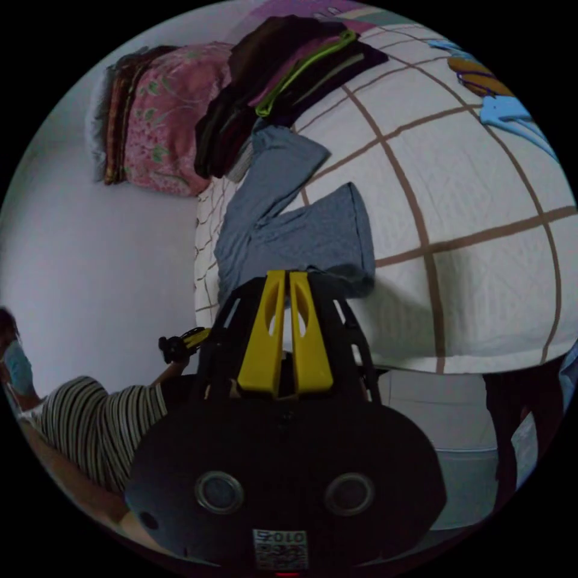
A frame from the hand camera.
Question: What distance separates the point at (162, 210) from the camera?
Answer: approx. 102.9 centimeters

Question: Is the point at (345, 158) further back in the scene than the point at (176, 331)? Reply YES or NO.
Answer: NO

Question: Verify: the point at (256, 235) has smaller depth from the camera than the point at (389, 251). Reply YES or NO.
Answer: NO

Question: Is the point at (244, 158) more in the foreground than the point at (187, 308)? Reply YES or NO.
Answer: YES

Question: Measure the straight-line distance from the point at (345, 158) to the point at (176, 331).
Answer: approx. 131.3 centimeters

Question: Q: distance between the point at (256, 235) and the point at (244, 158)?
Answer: approx. 40.0 centimeters

